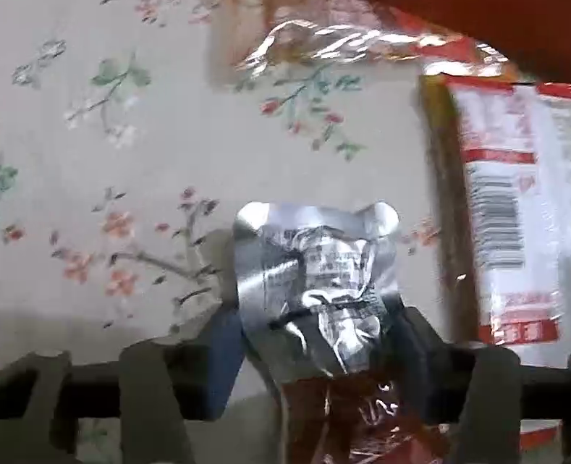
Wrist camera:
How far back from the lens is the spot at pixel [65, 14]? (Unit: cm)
19.0 centimetres.

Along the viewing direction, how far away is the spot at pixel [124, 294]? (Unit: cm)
16.4 centimetres.

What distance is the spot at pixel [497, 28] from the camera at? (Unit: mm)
180 millimetres.

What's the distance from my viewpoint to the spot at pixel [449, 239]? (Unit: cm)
17.6 centimetres.

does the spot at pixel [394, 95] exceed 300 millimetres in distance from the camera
No.

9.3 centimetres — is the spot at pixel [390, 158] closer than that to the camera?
No.

